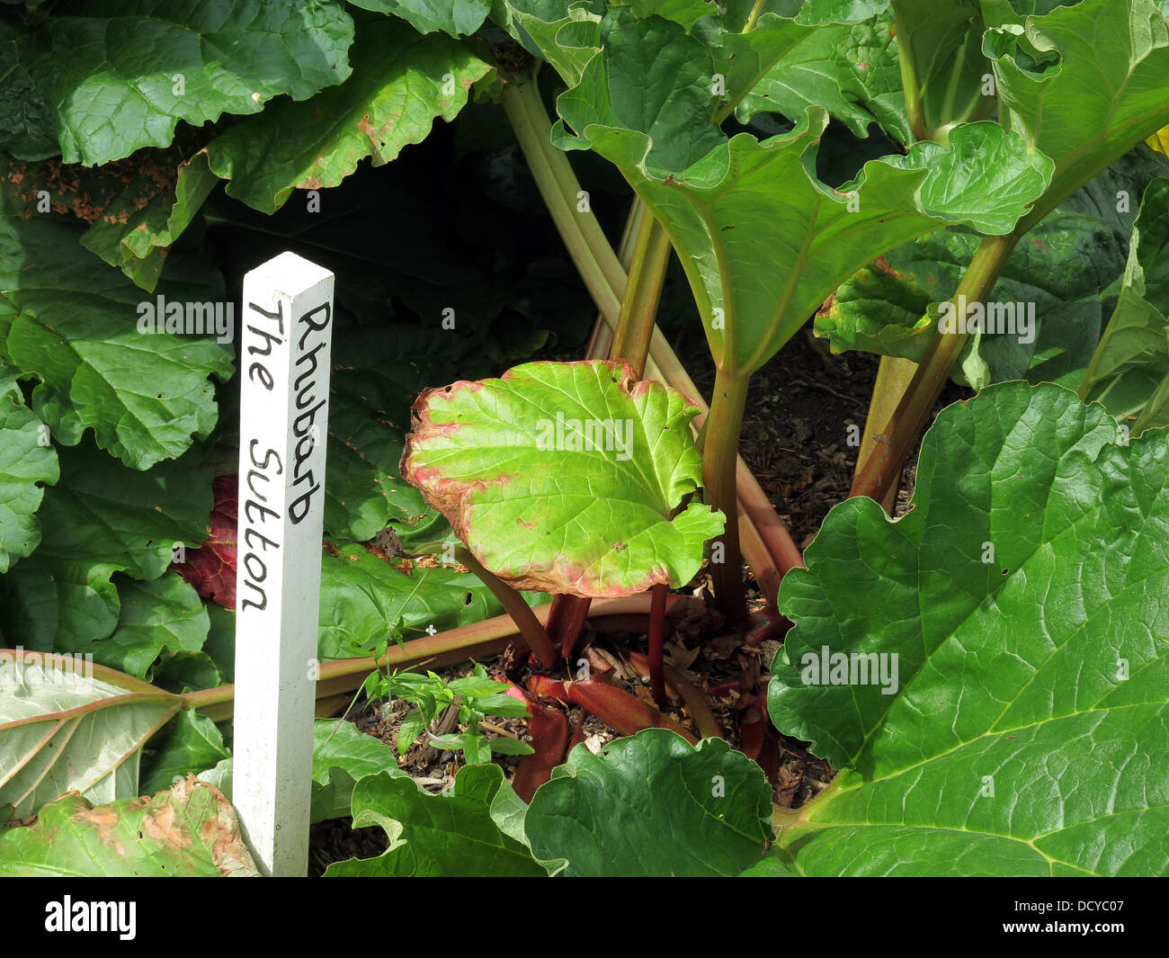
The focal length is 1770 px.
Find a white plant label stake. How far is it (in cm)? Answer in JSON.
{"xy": [279, 552], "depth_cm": 93.9}
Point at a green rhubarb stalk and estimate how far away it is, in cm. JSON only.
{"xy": [931, 376], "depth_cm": 121.9}
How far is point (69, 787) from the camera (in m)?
1.11
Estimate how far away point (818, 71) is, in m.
1.28
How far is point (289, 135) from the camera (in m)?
1.25
